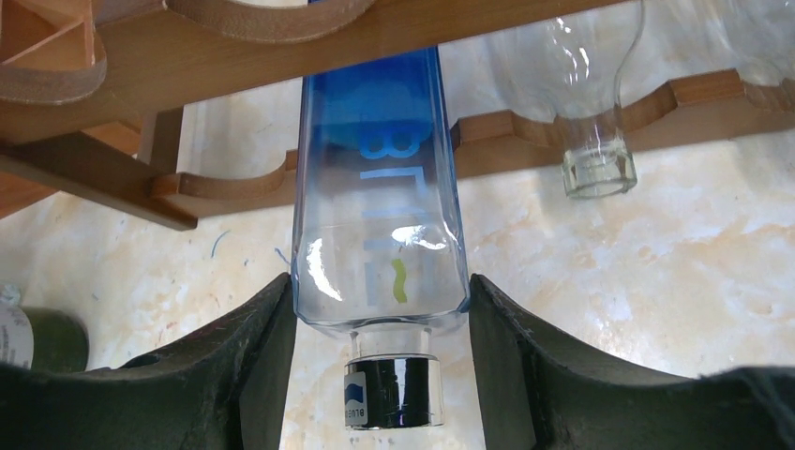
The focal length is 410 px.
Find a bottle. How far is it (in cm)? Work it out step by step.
Position in the image: (379, 257)
Opposite edges: (293, 254), (461, 233)
Size in the image = sqrt((461 - 293)^2 + (254 - 233)^2) = 169 px
Physical size: about 5.8 cm
Depth = focal length * physical size / size in the image = 410 * 5.8 / 169 = 14.1 cm
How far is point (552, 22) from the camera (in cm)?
18.3
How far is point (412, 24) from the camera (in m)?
0.119
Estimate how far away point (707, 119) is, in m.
0.185
